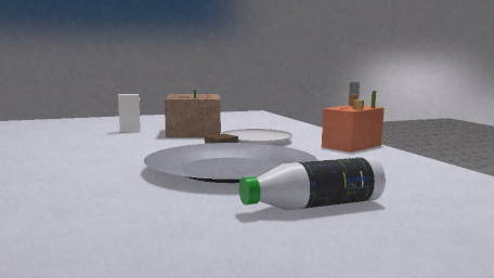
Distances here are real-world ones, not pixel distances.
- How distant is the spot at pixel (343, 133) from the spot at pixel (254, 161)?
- 19.5 cm
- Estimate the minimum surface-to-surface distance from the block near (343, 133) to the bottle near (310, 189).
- 27.0 cm
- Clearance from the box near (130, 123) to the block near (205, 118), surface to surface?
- 5.8 cm
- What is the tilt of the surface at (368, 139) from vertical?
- 0 degrees
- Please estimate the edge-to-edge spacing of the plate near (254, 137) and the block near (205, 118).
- 0.9 cm
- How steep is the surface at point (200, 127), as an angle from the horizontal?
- 90 degrees
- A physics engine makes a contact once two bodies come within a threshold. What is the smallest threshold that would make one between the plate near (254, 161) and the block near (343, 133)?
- 11.9 cm
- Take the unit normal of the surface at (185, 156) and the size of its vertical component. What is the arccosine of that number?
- 16 degrees
